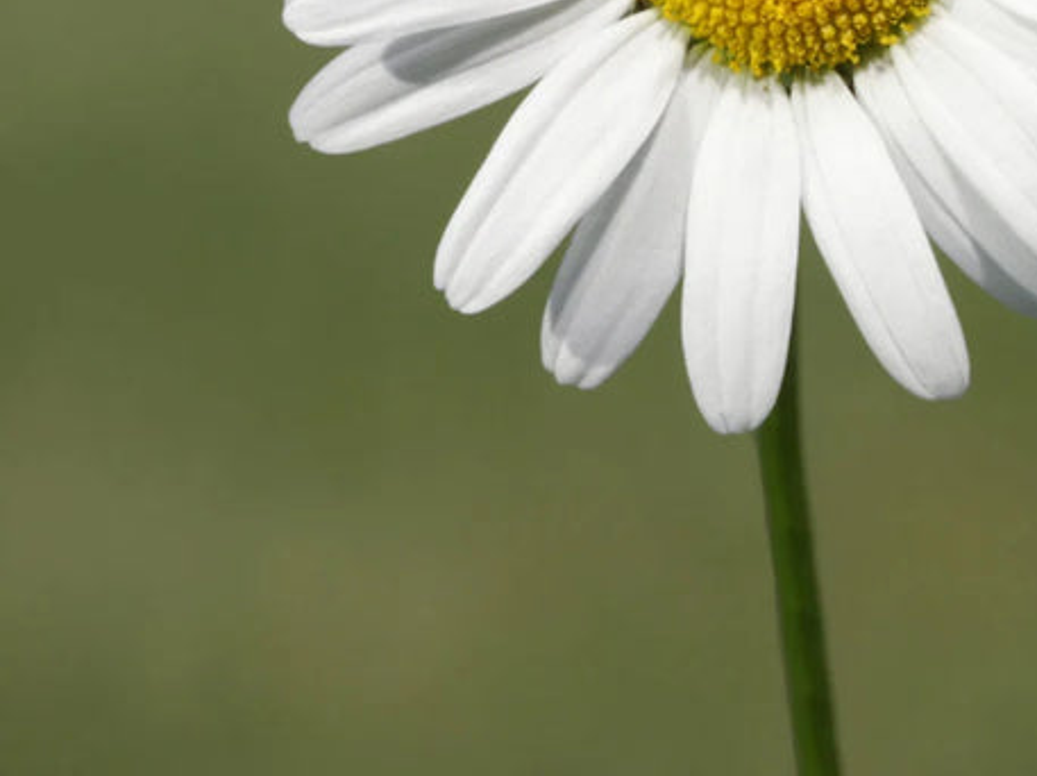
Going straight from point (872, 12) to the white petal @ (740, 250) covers 0.5 inches.
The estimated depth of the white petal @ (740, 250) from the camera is 5.7 inches.
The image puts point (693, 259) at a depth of 5.7 inches.
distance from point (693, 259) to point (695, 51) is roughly 0.4 inches
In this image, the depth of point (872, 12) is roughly 5.9 inches.
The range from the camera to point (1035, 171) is 5.7 inches.
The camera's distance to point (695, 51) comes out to 5.9 inches.
